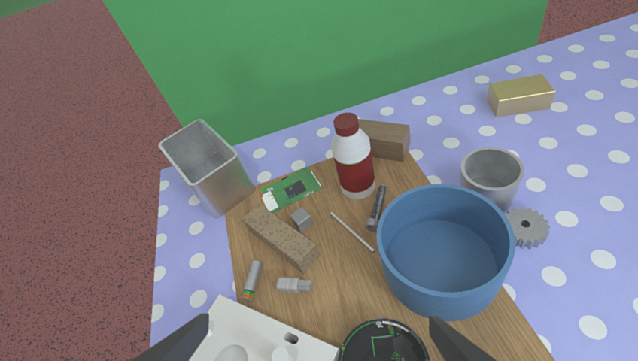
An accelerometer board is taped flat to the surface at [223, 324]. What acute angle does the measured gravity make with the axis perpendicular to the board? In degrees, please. 0
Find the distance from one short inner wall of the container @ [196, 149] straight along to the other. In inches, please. 5
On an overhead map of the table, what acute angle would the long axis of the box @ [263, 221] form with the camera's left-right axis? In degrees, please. 43
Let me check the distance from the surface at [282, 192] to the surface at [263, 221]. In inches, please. 3
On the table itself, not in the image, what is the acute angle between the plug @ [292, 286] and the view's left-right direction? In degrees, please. 8
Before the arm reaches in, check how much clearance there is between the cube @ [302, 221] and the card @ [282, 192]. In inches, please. 1
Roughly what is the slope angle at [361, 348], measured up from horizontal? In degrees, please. 39
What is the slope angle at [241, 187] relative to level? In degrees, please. 90
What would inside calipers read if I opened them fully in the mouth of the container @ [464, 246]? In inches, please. 5
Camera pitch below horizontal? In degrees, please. 48
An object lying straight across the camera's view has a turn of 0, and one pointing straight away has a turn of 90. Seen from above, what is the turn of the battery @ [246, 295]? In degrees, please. 80
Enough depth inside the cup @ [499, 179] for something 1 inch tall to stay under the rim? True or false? True.
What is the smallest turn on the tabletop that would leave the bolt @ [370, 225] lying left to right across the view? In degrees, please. 71
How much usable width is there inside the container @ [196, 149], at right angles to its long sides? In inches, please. 3
